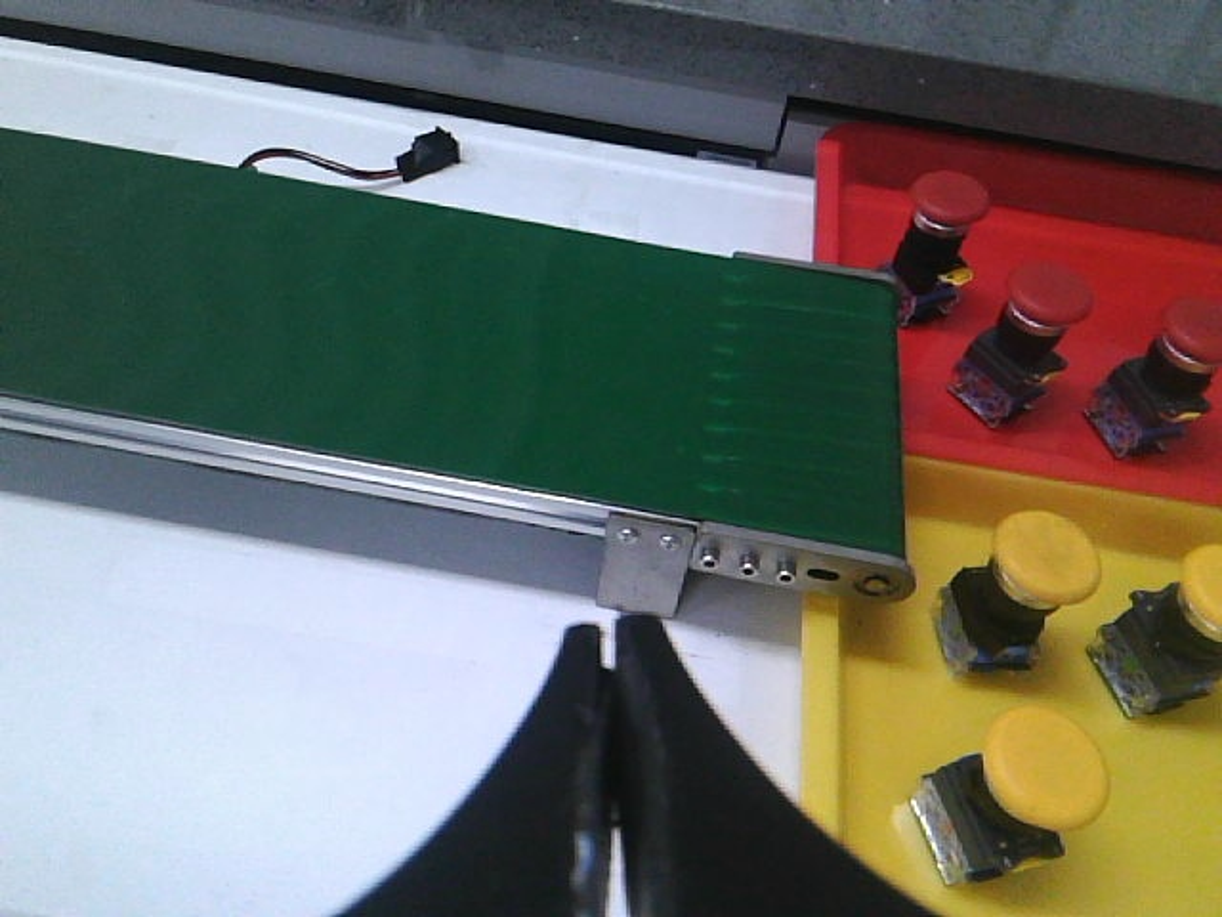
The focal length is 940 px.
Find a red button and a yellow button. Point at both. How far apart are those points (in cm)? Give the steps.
Red button: pixel (951, 199), depth ~ 46.2 cm
Yellow button: pixel (1045, 772), depth ~ 28.8 cm
Offset in the image plane ~ 22.0 cm
Depth offset = 46.2 - 28.8 = 17.4 cm
Total distance = sqrt(offset in the image plane**2 + depth offset**2) = sqrt(22.0**2 + 17.4**2) = 28.0 cm
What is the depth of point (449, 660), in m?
0.38
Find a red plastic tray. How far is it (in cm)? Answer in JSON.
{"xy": [1138, 228], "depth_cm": 58.1}
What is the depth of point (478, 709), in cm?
36.7
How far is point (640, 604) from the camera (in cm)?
39.1
